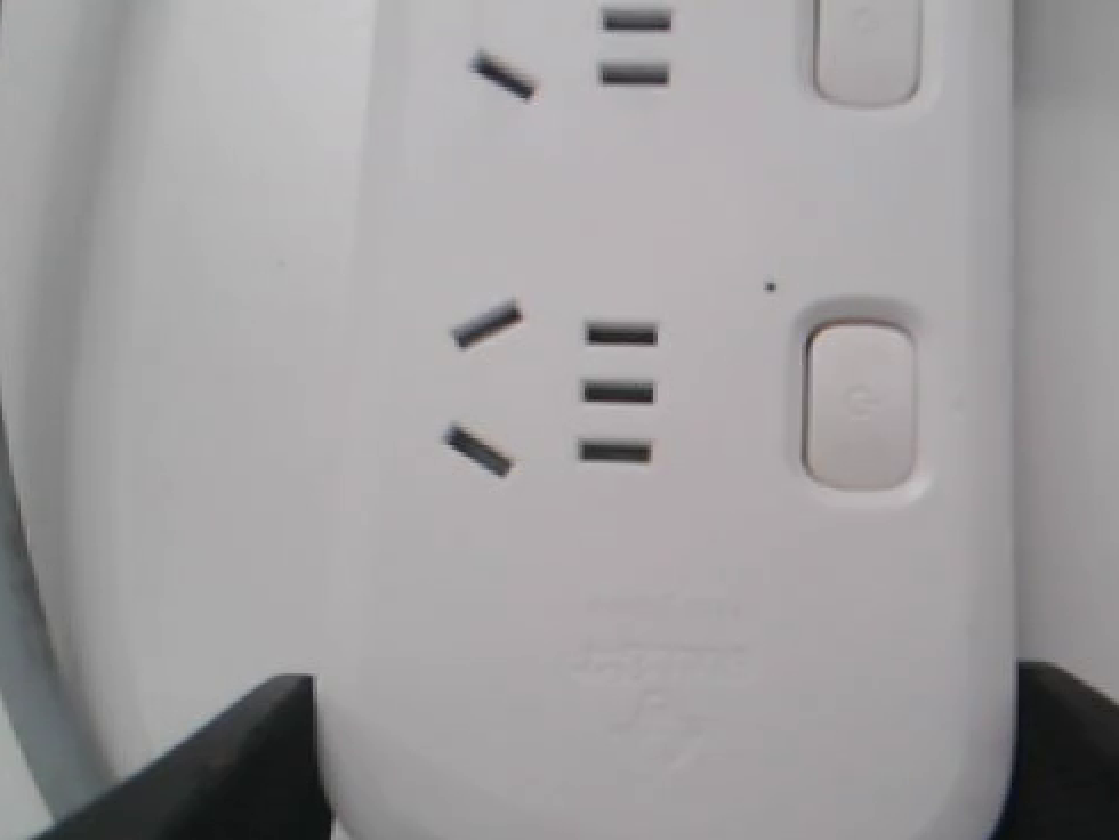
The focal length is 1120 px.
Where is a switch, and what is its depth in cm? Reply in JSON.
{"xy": [859, 364], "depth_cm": 11.4}
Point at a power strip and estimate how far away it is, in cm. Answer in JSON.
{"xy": [670, 633], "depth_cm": 10.9}
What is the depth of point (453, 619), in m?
0.110
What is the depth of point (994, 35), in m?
0.120
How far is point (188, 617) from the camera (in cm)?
14.1
